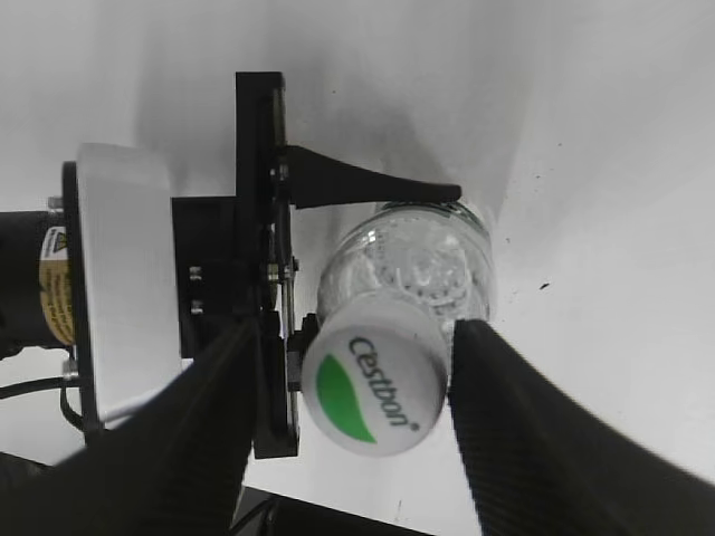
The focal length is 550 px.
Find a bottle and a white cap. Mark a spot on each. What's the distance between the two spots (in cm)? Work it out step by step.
Bottle: pixel (410, 274), depth ≈ 16.3 cm
White cap: pixel (375, 371), depth ≈ 11.0 cm
Gap in the image plane ≈ 2.1 cm
Depth gap = 16.3 − 11.0 = 5.3 cm
Straight-line distance = √(gap in the image plane² + depth gap²) = √(2.1² + 5.3²) = 5.7 cm
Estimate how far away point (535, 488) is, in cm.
7.3
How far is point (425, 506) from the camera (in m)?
0.332
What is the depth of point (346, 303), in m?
0.125
